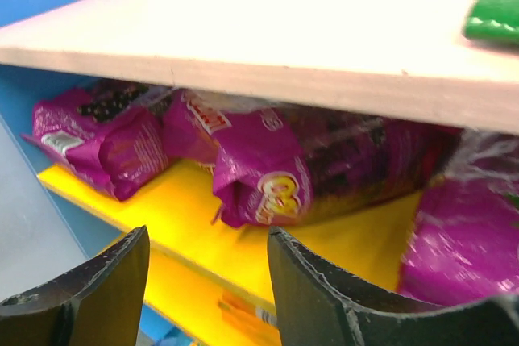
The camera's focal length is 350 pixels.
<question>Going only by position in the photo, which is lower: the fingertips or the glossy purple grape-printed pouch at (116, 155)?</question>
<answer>The fingertips.</answer>
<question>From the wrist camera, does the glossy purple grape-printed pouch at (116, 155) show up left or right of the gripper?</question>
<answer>Left.</answer>
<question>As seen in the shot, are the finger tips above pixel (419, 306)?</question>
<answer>Yes.</answer>
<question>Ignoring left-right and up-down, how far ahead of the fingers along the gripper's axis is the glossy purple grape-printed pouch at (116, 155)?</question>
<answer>Approximately 10.8cm.</answer>
